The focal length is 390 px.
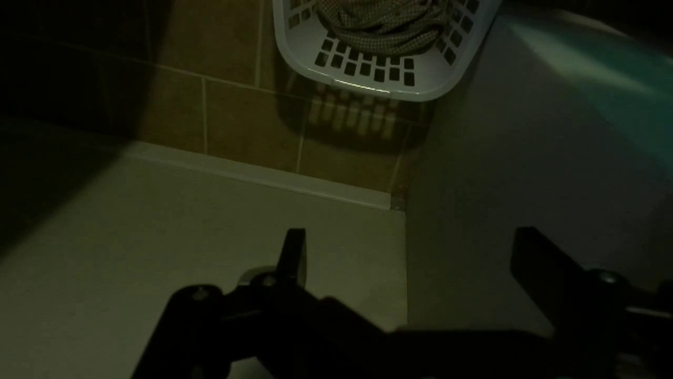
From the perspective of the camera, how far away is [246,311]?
11.2 cm

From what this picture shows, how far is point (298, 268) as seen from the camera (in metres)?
0.131

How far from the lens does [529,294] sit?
0.484ft
